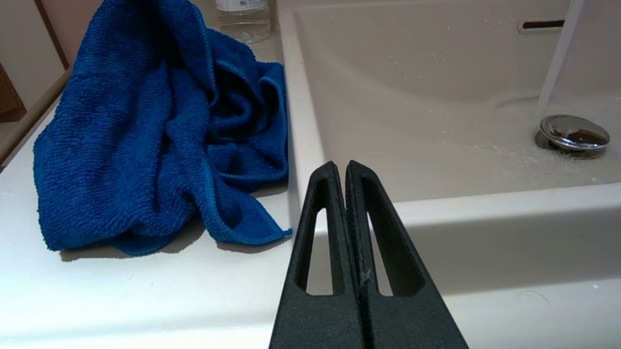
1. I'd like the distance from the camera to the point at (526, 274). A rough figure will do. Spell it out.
twenty centimetres
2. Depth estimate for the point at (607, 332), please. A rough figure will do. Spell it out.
eighteen centimetres
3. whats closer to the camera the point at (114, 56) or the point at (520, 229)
the point at (520, 229)
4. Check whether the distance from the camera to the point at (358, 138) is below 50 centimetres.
yes
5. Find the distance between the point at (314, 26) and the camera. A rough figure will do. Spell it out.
forty-six centimetres
